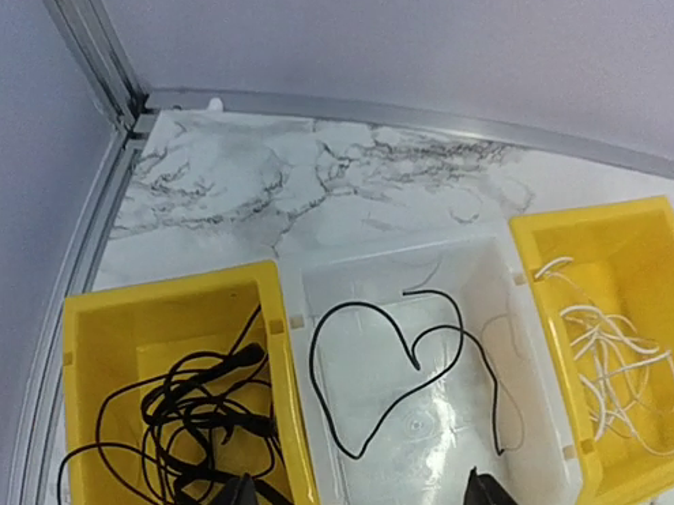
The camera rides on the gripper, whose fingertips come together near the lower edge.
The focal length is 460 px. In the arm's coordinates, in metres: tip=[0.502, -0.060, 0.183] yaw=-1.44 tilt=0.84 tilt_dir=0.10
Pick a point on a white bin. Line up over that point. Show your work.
White bin: at (392, 504)
Going straight down, the gripper lands at: (354, 470)
Offset right in the picture ≈ 0.022 m
Offset up in the picture ≈ -0.022 m
Picture right, in the arm's axes = (cos(yaw), sin(yaw)) = (cos(-1.44), sin(-1.44)) = (0.130, -0.991)
Picture up, in the arm's axes = (-sin(yaw), cos(yaw)) = (0.991, 0.130)
Move = offset right · picture right + offset up · picture up = 0.022 · (0.130, -0.991) + (-0.022) · (0.991, 0.130) = (-0.019, -0.025) m
New position = tip + move = (0.502, -0.060) + (-0.019, -0.025) = (0.483, -0.085) m
Length of the move = √((-0.019)² + (-0.025)²) = 0.031 m
Lined up before moving (within 0.02 m)? 0.031 ≥ 0.02, so no
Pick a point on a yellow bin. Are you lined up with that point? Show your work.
Yellow bin: at (635, 264)
Going straight down, the gripper lands at: (354, 470)
Offset right in the picture ≈ 0.193 m
Offset up in the picture ≈ 0.118 m
Picture right, in the arm's axes = (cos(yaw), sin(yaw)) = (cos(-1.44), sin(-1.44)) = (0.130, -0.991)
Picture up, in the arm's axes = (-sin(yaw), cos(yaw)) = (0.991, 0.130)
Move = offset right · picture right + offset up · picture up = 0.193 · (0.130, -0.991) + 0.118 · (0.991, 0.130) = (0.142, -0.176) m
New position = tip + move = (0.502, -0.060) + (0.142, -0.176) = (0.644, -0.236) m
Length of the move = √(0.142² + (-0.176)²) = 0.226 m
Lined up (within 0.02 m)? 0.226 ≥ 0.02, so no
